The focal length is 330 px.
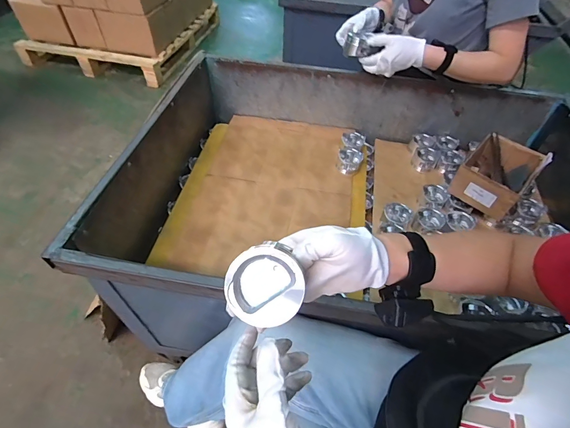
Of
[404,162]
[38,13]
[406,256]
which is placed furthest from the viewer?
[38,13]

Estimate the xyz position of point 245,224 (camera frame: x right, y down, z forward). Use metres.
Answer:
(-0.104, 0.028, 0.855)

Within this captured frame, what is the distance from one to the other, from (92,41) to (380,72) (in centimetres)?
212.3

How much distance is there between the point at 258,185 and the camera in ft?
3.114

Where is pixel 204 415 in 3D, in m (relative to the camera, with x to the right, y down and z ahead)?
(-0.172, 0.431, 0.687)

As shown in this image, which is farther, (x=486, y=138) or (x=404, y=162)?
(x=404, y=162)

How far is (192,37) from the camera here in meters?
2.511

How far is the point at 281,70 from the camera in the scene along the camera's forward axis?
1.018m

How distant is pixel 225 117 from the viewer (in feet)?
3.858

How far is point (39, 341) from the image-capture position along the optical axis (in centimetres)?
113.6

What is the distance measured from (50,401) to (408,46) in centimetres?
145.6

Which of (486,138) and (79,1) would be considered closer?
(486,138)

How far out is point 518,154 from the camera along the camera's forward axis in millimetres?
862

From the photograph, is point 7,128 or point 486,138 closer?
point 486,138

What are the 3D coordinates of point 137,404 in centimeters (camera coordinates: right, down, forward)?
(-45.6, 58.8, 99.5)

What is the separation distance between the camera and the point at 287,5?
145.3 centimetres

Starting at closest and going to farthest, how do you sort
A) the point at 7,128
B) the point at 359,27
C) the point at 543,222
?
1. the point at 543,222
2. the point at 359,27
3. the point at 7,128

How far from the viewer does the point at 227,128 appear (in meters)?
1.110

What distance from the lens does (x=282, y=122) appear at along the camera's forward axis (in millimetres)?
1130

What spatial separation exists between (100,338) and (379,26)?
4.504 ft

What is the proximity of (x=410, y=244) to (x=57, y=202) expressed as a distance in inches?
65.38

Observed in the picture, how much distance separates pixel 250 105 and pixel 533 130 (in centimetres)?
88.2

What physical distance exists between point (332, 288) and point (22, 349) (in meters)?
1.287
